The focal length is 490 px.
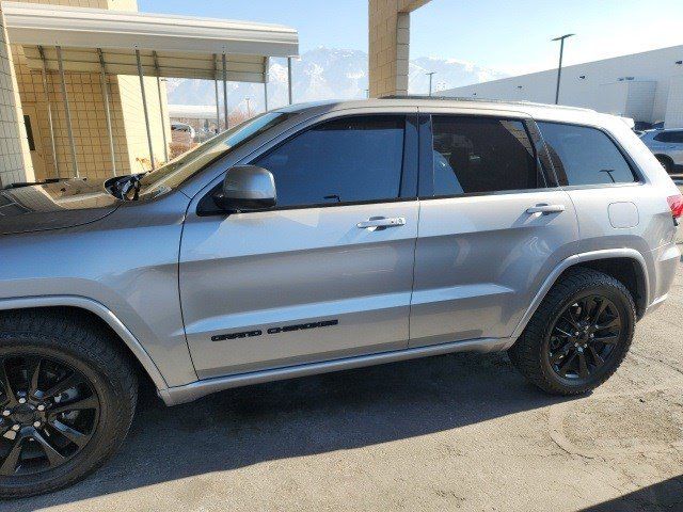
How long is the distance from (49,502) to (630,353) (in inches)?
160

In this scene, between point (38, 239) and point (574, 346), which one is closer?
point (38, 239)

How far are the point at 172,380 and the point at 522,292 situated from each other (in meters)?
2.05

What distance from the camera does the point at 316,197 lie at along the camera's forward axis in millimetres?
2574

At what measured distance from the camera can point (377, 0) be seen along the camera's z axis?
1036 cm

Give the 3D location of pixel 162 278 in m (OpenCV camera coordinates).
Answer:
(-0.84, 0.11, 2.31)

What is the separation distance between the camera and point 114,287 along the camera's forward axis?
7.34 ft

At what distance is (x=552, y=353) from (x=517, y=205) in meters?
1.05

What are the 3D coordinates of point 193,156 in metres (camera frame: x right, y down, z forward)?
(-0.92, -0.62, 3.04)

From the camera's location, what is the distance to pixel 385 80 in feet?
32.9

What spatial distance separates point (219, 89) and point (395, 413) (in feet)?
26.9

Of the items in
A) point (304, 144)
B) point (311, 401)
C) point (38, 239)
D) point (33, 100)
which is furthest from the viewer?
point (33, 100)

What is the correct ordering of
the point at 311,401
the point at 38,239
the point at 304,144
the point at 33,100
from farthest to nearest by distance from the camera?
the point at 33,100
the point at 311,401
the point at 304,144
the point at 38,239

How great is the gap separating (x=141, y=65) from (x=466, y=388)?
22.7ft

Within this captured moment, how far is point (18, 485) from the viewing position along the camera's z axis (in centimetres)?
233

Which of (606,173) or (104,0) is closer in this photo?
(606,173)

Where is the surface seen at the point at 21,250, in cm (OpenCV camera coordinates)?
(-139, -3, 213)

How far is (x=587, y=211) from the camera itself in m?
3.06

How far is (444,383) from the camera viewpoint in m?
3.47

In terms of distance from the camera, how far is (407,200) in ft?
8.95

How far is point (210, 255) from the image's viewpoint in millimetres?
2350

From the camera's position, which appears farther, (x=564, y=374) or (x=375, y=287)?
(x=564, y=374)

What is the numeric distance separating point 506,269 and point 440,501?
4.38ft
